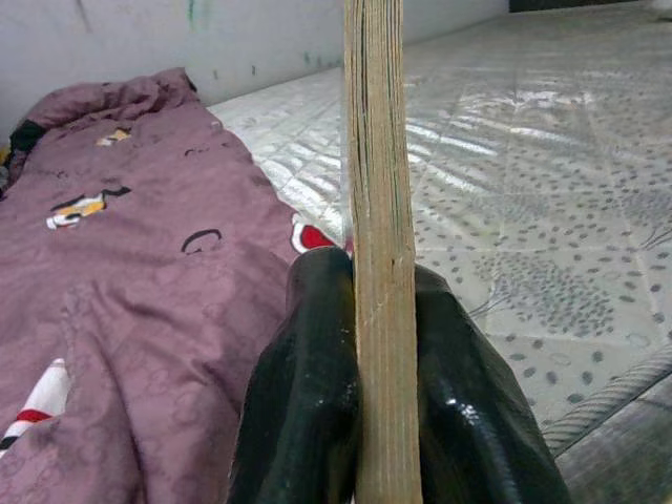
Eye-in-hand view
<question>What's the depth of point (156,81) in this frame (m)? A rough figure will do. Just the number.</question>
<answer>1.20</answer>
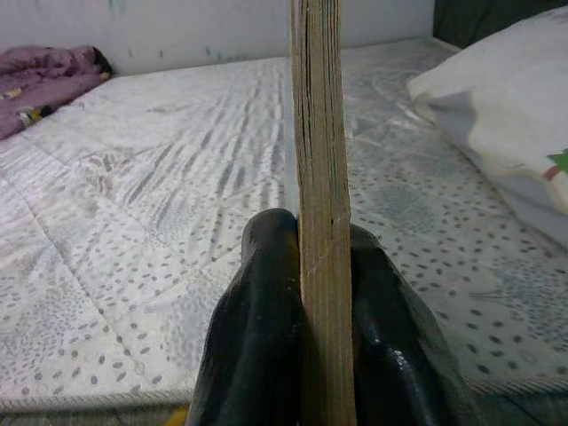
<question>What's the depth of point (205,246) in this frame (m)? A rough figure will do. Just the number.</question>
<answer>0.43</answer>
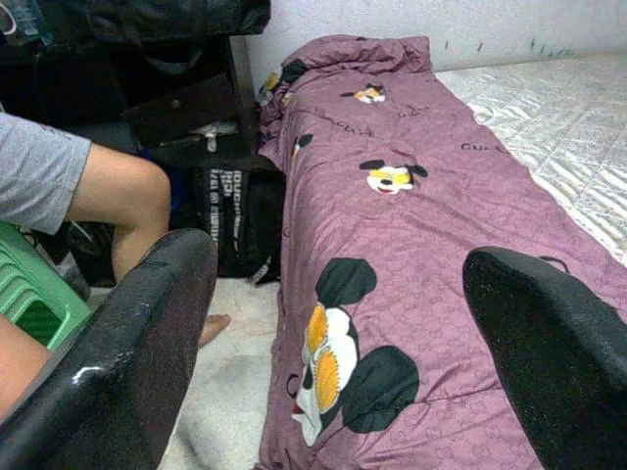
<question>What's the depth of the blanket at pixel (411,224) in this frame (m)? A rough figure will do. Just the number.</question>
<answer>0.67</answer>
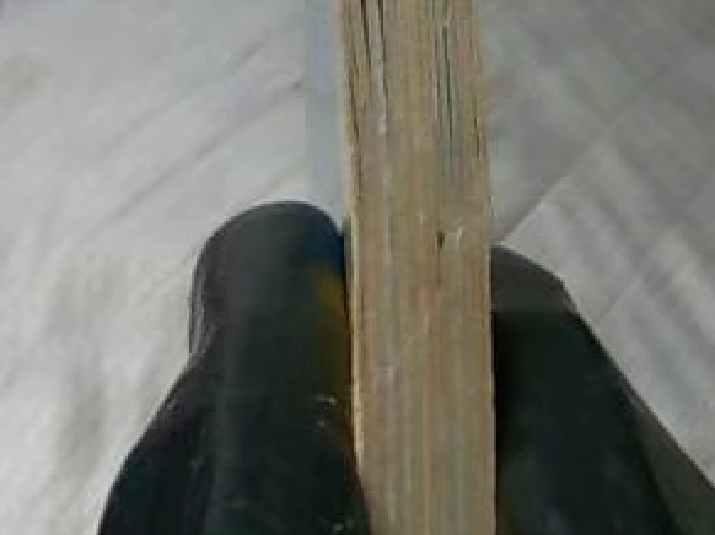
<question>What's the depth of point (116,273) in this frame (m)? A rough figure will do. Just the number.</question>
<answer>0.73</answer>
